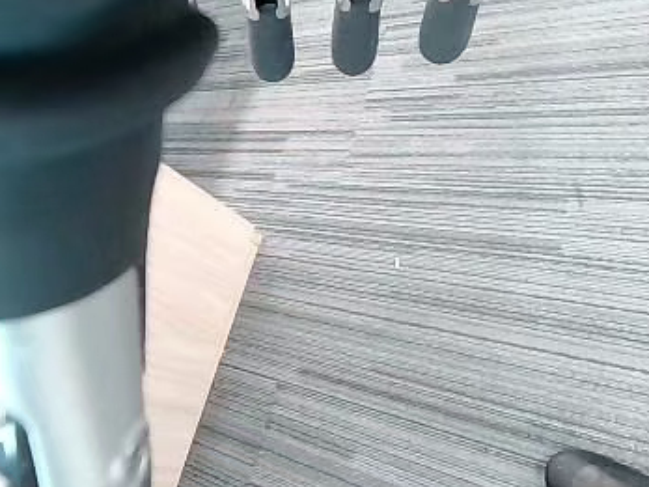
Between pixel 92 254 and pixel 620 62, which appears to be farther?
pixel 620 62

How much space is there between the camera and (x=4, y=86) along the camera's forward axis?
4.8 cm

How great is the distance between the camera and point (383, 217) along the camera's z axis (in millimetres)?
745

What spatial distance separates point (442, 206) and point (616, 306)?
7.90 inches

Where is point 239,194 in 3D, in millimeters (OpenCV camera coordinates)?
(-123, -71, 842)

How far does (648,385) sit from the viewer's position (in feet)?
1.954

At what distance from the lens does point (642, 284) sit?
62.5 centimetres

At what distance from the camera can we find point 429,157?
2.467 ft

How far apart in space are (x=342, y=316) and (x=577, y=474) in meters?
0.275

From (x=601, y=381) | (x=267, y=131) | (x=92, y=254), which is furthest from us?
(x=267, y=131)

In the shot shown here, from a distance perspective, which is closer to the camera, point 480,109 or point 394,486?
point 394,486

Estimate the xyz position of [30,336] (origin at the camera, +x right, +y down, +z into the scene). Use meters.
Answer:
(-0.034, 0.011, 0.064)

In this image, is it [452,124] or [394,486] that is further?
[452,124]

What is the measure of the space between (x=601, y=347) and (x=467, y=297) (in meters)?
0.130

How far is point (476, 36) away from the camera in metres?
0.790

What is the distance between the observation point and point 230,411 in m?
0.724

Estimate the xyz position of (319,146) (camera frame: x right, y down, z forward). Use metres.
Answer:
(-0.008, -0.135, 0.822)

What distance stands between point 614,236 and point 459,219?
0.490 ft

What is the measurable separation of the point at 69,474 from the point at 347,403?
2.057 ft

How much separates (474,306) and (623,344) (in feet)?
0.444

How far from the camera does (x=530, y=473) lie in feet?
1.979

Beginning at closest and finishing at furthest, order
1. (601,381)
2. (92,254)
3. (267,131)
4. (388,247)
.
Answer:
(92,254), (601,381), (388,247), (267,131)

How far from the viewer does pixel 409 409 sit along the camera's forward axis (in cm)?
65.8
